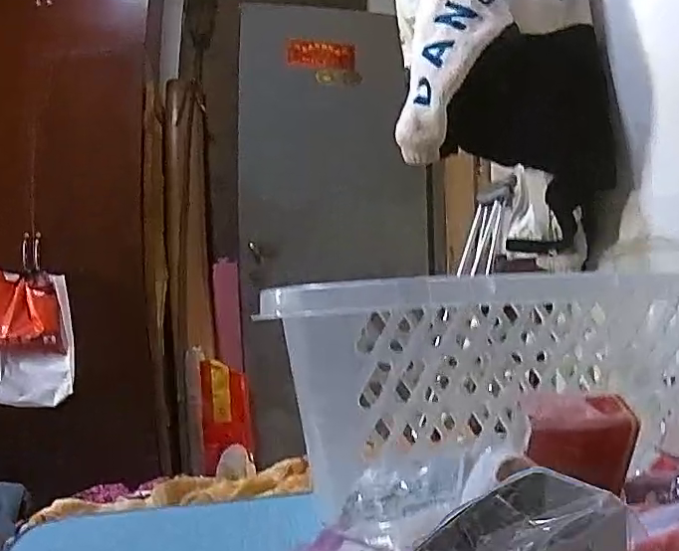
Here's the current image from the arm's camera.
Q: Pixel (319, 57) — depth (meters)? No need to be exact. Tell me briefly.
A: It's roughly 2.9 metres from the lens.
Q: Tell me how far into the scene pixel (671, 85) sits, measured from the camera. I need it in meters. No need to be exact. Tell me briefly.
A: Roughly 1.3 metres.
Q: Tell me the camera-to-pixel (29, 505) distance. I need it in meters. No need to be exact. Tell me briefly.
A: Somewhere near 1.4 metres.
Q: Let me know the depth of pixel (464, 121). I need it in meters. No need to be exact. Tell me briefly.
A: Around 1.4 metres.
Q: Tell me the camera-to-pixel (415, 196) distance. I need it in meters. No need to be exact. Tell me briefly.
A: The camera is 2.9 metres from pixel (415, 196).
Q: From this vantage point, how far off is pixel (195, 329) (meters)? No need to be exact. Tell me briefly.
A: Depth: 2.7 metres.
